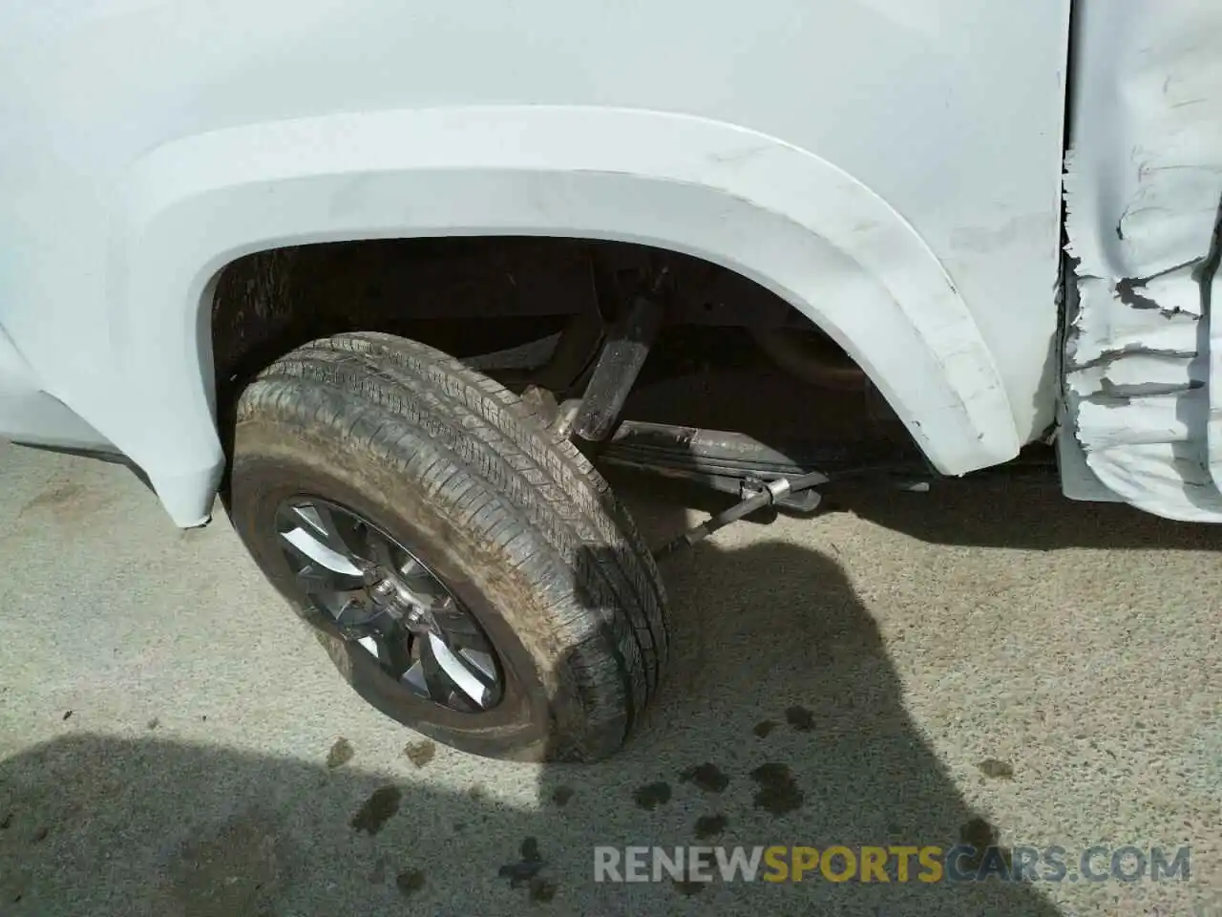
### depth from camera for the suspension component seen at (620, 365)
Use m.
The picture puts the suspension component seen at (620, 365) at a depth of 2.07 m.

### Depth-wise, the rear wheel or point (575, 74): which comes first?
Checking the rear wheel against point (575, 74), the one with less depth is point (575, 74).

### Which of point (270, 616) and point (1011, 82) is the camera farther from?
Between point (270, 616) and point (1011, 82), the more distant from the lens is point (270, 616).

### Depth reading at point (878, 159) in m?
Looking through the camera, point (878, 159) is about 1.59 m away.

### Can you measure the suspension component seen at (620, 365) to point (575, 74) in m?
Between the suspension component seen at (620, 365) and point (575, 74), the distance is 0.57 m.

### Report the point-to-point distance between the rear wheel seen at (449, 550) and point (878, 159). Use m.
The actual distance between the rear wheel seen at (449, 550) and point (878, 159) is close to 0.86 m.

